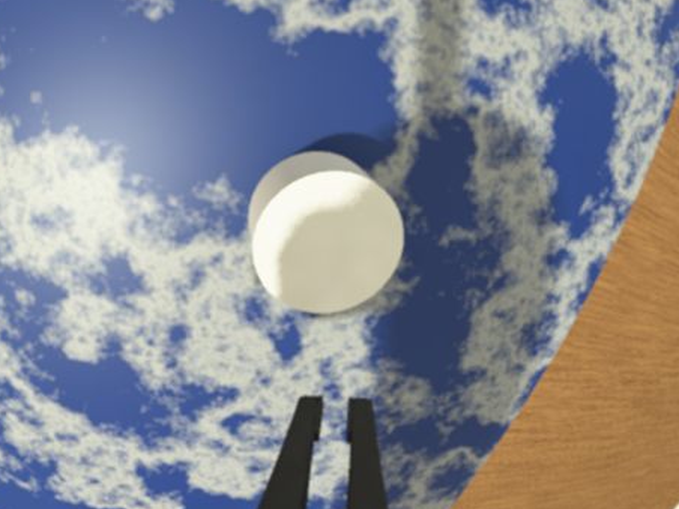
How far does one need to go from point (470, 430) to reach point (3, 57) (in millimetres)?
307

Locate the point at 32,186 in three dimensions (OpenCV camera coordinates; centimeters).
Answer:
(-11.8, -2.6, 14.4)

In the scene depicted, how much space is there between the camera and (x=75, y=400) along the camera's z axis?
0.611 feet

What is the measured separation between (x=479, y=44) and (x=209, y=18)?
104mm

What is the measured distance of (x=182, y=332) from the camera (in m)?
0.185

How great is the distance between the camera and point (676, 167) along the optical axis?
3.760ft

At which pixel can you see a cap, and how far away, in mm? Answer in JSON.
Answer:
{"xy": [323, 233], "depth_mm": 147}

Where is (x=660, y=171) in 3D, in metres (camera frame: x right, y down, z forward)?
(0.991, -0.261, 1.135)

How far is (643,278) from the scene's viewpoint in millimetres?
1314

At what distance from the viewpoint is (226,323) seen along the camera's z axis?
7.39 inches

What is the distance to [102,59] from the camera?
0.133m

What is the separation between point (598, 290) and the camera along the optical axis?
1.270m

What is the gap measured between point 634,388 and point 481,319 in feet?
6.333

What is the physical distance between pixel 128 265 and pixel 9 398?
10.7cm

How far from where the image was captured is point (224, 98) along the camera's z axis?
150mm
